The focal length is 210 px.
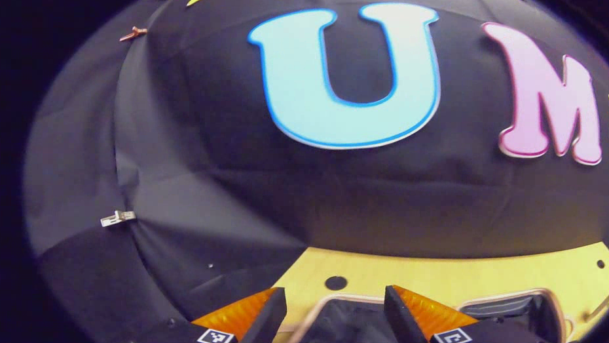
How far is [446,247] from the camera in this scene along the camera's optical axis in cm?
34.8

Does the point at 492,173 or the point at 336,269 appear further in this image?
the point at 336,269

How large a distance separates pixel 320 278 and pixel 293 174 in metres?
0.264

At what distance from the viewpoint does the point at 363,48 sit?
0.269 m

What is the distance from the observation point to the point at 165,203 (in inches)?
17.40

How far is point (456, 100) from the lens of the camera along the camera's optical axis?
0.796 ft

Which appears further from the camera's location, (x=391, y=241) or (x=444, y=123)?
(x=391, y=241)

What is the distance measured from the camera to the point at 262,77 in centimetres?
35.4

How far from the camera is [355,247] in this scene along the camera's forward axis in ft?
1.504

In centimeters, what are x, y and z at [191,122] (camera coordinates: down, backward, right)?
(-14.5, -46.1, -28.6)

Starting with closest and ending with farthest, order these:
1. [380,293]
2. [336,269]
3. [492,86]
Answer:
[492,86]
[380,293]
[336,269]

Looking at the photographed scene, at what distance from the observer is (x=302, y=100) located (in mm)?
337

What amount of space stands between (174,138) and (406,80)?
0.522m

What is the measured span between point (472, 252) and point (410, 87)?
414 mm

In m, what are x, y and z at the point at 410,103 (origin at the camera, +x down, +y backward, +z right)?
(-0.119, -0.269, 0.151)

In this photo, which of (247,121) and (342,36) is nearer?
(342,36)

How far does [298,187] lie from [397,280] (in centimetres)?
30.9

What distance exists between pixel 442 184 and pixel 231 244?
20.74 inches

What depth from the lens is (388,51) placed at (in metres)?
0.253

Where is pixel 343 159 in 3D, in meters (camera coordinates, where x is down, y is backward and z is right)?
(-0.026, -0.365, 0.068)

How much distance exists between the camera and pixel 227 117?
0.426 meters

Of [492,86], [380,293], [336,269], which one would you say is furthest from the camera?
[336,269]

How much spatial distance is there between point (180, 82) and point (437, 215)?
2.258 feet
